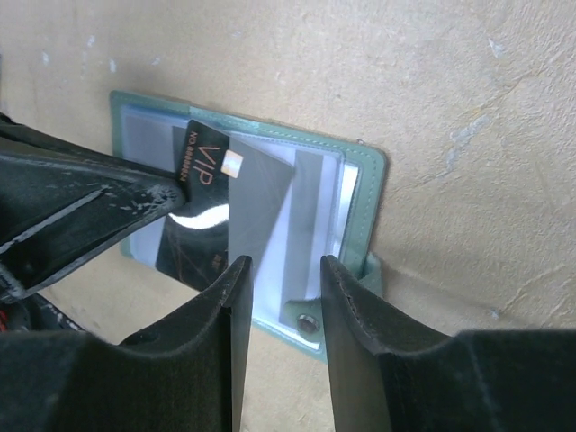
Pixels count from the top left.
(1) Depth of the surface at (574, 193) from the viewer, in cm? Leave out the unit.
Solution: 11.6
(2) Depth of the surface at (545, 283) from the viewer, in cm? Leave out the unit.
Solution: 12.7
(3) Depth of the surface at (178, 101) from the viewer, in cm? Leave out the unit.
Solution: 19.7
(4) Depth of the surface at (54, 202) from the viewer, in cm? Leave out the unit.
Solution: 16.8
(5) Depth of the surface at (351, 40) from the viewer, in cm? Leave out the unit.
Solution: 14.0
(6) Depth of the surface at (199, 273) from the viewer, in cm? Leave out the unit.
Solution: 21.1
